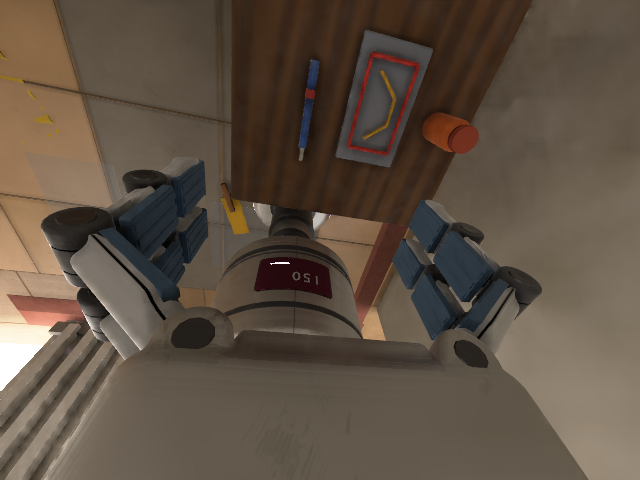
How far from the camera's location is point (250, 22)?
0.413m

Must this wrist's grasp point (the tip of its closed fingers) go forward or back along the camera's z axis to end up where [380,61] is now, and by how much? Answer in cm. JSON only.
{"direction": "forward", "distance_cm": 29.7}

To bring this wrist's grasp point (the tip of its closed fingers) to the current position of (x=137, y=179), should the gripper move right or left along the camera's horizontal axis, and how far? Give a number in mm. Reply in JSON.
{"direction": "left", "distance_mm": 65}

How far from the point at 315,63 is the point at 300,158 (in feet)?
0.560

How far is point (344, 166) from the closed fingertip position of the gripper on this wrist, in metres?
0.446

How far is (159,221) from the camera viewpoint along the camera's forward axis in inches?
3.55

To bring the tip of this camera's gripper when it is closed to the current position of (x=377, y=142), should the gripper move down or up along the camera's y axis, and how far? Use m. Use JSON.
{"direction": "up", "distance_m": 0.195}

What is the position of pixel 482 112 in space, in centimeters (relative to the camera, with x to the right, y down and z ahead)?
(79.8, -62.6, 120.9)

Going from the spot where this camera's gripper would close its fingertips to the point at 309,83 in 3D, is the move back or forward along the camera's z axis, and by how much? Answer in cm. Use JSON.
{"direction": "forward", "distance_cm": 30.6}

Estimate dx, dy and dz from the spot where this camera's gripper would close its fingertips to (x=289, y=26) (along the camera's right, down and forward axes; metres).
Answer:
(-0.047, -0.349, 0.270)

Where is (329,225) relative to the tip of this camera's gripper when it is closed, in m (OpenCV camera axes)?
(0.066, -0.080, 1.436)

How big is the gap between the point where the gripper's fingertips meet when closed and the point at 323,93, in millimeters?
426

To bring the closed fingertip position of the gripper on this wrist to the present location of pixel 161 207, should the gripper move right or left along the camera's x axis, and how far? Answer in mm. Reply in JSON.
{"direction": "left", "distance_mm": 53}

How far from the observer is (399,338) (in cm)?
167.9

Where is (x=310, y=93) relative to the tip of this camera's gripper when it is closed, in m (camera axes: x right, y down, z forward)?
(-0.013, -0.257, 0.307)

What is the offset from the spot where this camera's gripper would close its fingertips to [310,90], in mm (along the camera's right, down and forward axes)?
(-13, -261, 304)

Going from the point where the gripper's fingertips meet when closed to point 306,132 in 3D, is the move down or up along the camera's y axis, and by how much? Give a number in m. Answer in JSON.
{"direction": "up", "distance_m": 0.206}

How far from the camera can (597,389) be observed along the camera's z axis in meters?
0.662
